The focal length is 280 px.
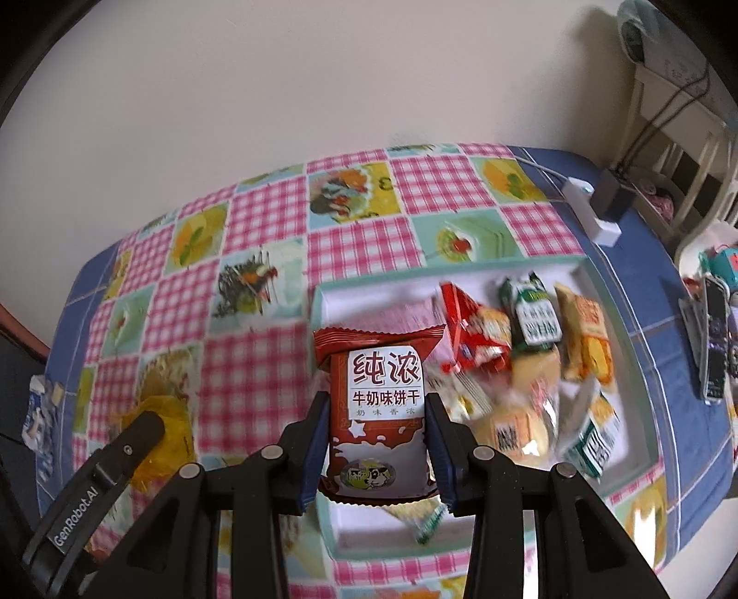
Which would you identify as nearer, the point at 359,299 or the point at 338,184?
the point at 359,299

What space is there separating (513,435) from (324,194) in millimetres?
362

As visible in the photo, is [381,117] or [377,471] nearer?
[377,471]

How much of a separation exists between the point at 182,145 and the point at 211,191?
0.110 metres

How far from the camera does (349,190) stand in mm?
360

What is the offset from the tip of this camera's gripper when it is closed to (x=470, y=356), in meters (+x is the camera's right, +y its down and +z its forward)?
(0.067, -0.014, 0.061)

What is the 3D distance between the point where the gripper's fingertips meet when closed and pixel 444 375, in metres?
0.084

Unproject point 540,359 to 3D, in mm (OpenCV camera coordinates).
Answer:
(131, 27, 195)

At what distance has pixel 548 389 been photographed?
0.560ft

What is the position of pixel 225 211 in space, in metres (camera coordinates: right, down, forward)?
(-0.233, -0.177, 0.376)

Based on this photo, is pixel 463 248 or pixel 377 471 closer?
pixel 377 471

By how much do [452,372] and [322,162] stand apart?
376 mm

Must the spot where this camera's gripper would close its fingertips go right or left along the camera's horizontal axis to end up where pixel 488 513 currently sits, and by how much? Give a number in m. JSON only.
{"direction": "right", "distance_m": 0.026}

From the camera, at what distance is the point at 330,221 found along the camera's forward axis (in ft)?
1.114

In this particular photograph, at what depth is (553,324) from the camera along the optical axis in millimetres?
214

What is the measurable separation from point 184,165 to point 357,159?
30.4cm

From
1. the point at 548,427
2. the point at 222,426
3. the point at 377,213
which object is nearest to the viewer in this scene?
the point at 548,427

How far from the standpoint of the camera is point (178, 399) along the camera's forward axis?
24.8 cm

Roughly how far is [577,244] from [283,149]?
45.4 cm

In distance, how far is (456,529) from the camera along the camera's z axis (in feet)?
0.558

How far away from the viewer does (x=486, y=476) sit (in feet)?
0.217

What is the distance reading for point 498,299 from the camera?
25.8 cm

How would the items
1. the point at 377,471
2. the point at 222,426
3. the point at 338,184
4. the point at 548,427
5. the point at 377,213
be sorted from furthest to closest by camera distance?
the point at 338,184
the point at 377,213
the point at 222,426
the point at 548,427
the point at 377,471

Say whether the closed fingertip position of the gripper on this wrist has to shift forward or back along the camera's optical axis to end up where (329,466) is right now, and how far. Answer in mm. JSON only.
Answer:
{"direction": "back", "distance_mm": 29}

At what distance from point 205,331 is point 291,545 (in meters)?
0.242

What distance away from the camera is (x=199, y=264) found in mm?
341

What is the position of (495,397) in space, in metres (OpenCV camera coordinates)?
(0.084, 0.051, 0.180)
